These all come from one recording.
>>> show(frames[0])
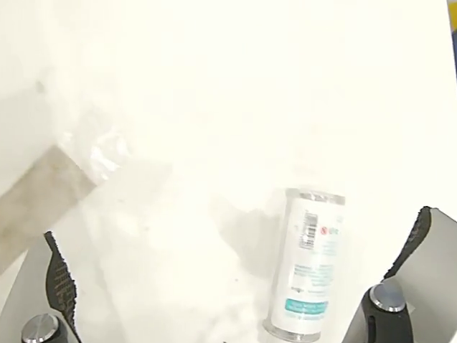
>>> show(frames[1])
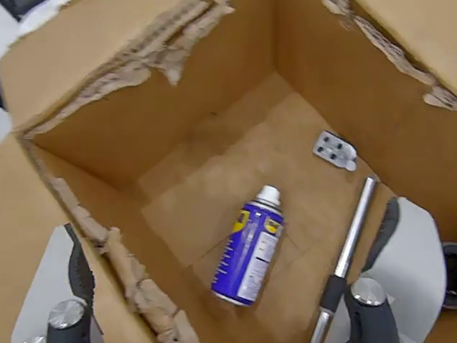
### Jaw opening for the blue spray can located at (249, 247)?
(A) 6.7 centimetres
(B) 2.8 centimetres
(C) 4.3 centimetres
C

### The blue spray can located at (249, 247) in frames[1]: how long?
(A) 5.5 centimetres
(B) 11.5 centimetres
B

